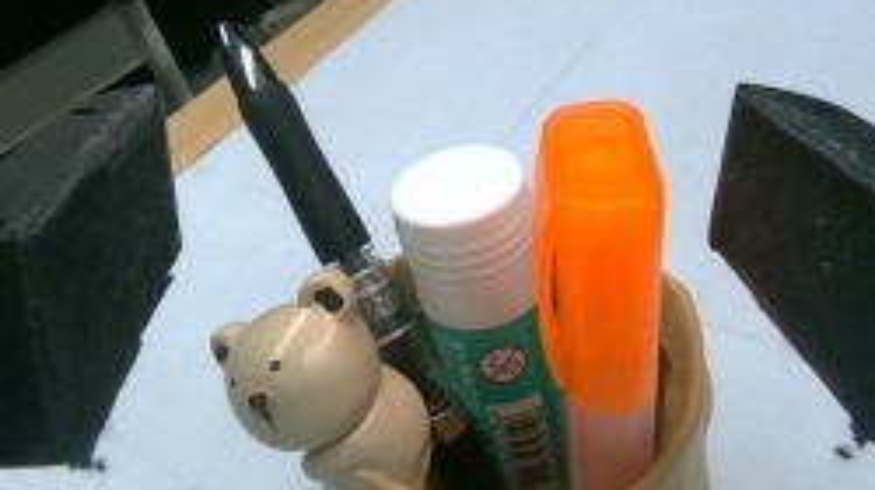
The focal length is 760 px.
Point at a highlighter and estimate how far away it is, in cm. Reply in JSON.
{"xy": [600, 180], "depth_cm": 9.3}
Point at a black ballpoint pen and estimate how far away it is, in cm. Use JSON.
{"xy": [274, 120], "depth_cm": 15.5}
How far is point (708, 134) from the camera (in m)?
0.296
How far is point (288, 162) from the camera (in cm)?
15.3
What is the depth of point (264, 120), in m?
0.156
